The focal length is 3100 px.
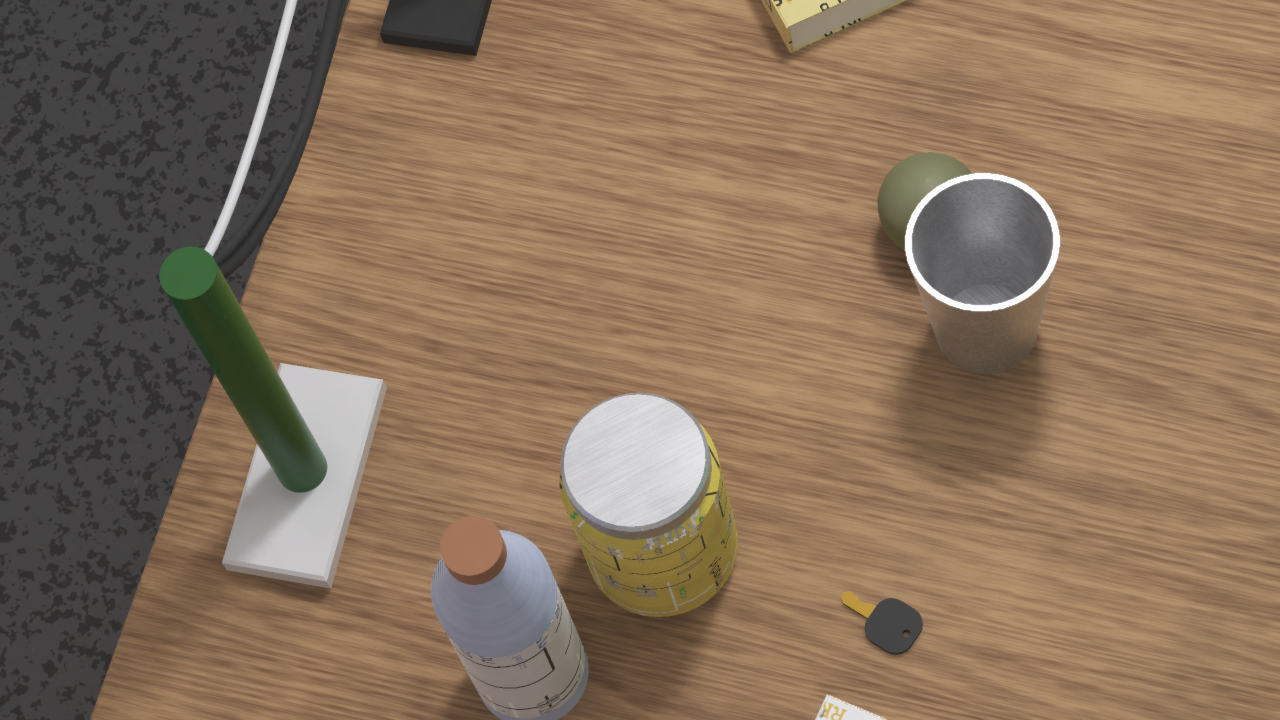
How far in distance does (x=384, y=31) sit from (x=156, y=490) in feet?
3.344

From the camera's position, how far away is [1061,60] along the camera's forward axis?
1744 mm

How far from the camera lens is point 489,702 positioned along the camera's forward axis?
1602 millimetres

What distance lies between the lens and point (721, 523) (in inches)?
62.18

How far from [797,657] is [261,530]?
297 millimetres

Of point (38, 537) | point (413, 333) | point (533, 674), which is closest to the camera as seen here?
point (533, 674)

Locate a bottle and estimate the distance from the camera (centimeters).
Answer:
(508, 622), 149.4 centimeters

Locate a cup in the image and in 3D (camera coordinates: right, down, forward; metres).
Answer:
[983, 264], at (0.185, -0.051, 1.671)

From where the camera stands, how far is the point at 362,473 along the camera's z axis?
1.689m

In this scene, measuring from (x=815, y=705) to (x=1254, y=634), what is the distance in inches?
8.98

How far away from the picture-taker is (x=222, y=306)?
1476 mm

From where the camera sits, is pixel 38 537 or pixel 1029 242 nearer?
pixel 1029 242

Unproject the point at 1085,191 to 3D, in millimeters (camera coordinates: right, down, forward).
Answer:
(245, -93, 1709)

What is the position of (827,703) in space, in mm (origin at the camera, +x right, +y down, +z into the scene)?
(84, 154, 1391)

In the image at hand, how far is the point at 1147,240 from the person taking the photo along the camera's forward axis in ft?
5.550

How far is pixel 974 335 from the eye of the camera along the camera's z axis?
160.9 centimetres

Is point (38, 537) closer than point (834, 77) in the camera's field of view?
No

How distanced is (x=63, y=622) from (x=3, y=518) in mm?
117

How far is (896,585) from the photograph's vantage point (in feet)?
5.341
